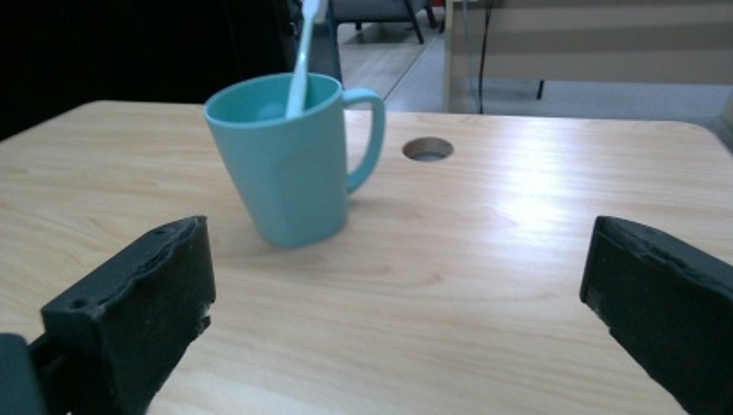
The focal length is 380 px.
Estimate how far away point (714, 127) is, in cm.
162.4
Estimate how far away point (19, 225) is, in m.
0.331
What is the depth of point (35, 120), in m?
1.075
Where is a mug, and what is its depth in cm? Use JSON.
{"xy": [289, 163], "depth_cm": 22.5}
